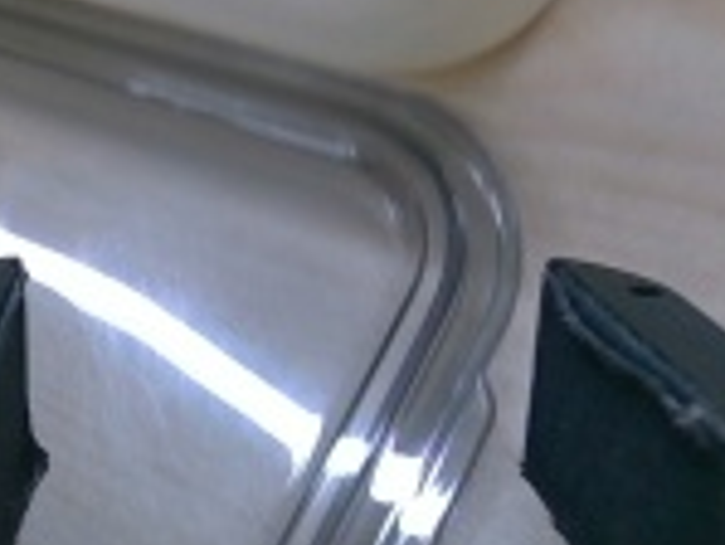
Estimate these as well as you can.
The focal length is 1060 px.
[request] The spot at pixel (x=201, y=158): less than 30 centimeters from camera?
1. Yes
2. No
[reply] 1. Yes
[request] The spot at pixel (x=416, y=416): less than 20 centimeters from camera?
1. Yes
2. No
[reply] 1. Yes
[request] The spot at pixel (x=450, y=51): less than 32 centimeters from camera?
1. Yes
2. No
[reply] 1. Yes
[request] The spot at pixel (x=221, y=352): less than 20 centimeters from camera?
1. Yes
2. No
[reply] 1. Yes
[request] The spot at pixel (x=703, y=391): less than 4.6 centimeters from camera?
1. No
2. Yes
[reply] 1. No
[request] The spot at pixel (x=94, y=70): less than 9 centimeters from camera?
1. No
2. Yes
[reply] 1. No
